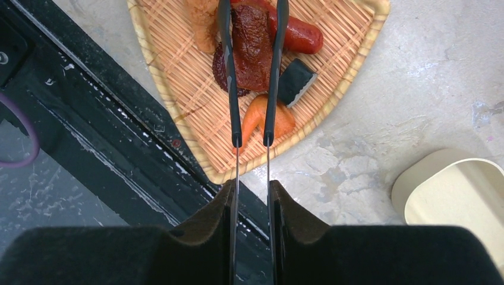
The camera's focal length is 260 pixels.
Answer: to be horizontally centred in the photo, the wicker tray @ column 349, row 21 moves left.
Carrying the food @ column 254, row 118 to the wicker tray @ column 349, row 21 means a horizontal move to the right in the frame.
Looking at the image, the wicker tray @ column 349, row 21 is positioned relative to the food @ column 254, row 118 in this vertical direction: up.
